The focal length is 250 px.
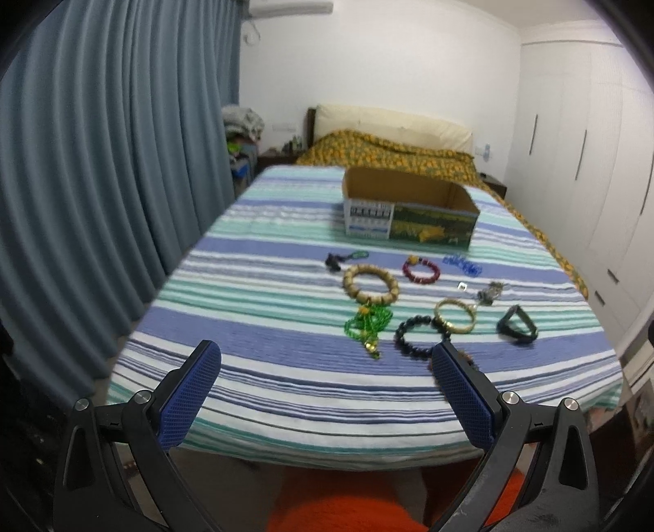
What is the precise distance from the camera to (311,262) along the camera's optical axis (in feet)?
1.395

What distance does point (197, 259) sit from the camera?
41.9 centimetres

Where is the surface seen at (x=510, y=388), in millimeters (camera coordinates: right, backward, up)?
(234, -229, -147)

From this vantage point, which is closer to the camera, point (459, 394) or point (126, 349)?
point (459, 394)

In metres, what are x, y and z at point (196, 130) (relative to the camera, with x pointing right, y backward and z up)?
(-0.934, -1.459, 1.024)

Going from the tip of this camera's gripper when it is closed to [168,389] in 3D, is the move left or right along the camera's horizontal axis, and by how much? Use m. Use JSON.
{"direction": "left", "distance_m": 0.054}

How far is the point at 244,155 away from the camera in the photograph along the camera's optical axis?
7.129 ft

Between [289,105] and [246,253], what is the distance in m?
2.455

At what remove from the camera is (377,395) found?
0.241 meters

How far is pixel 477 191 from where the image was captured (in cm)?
82.7

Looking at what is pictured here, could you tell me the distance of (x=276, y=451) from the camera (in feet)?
0.648

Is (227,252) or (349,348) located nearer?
(349,348)

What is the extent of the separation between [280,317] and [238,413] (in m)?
0.140

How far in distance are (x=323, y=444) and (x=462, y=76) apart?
309.2 centimetres

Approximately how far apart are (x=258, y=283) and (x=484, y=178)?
2.843 meters

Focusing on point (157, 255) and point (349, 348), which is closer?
point (349, 348)

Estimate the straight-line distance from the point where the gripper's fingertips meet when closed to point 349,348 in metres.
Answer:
0.173

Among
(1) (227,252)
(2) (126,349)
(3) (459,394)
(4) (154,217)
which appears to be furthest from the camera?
(4) (154,217)

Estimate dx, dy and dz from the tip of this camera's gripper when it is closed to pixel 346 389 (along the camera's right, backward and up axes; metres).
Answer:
(0.024, -0.116, -0.090)

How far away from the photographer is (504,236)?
1.771ft

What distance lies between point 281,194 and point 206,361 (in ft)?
2.053

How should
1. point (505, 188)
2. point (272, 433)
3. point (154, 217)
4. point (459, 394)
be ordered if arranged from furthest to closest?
point (505, 188), point (154, 217), point (272, 433), point (459, 394)

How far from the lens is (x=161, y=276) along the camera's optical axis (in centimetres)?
138.9

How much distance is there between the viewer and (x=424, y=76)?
1853 mm

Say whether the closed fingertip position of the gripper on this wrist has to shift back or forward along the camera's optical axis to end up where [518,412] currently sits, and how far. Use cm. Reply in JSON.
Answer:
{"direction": "back", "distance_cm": 7.8}

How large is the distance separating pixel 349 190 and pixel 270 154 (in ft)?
6.918

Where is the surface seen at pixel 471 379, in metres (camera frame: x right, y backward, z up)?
(0.054, -0.075, -0.039)
